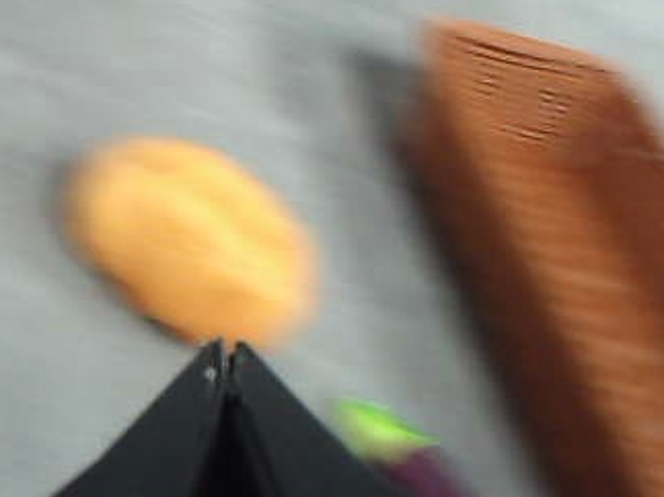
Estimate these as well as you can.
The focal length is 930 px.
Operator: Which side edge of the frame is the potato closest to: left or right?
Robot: Left
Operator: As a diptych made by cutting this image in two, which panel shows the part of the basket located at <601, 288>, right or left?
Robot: Right
